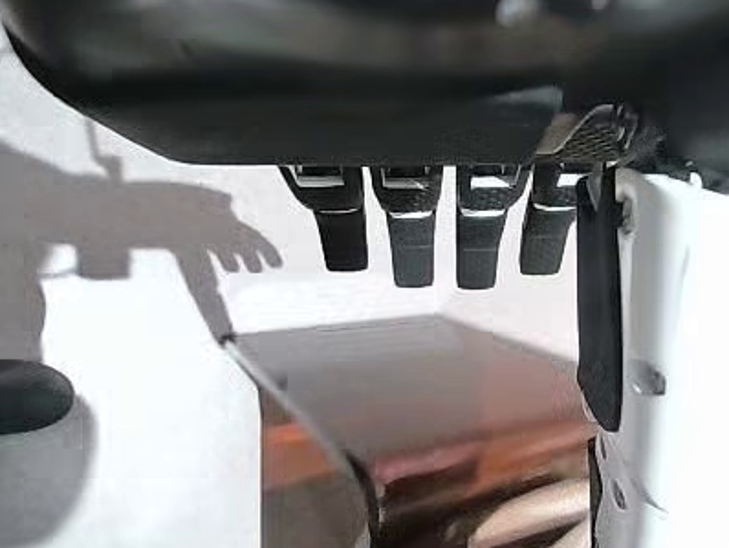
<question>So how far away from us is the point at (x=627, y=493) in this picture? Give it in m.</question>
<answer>0.073 meters</answer>
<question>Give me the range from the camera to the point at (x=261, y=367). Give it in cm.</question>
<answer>46.0 centimeters</answer>
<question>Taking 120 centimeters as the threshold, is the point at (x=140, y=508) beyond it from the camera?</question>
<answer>No</answer>
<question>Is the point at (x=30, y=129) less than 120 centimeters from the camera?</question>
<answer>Yes</answer>
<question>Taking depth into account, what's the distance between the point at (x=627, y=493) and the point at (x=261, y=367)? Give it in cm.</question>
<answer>40.4 centimeters</answer>
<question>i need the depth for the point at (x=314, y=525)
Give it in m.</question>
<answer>0.550 meters</answer>
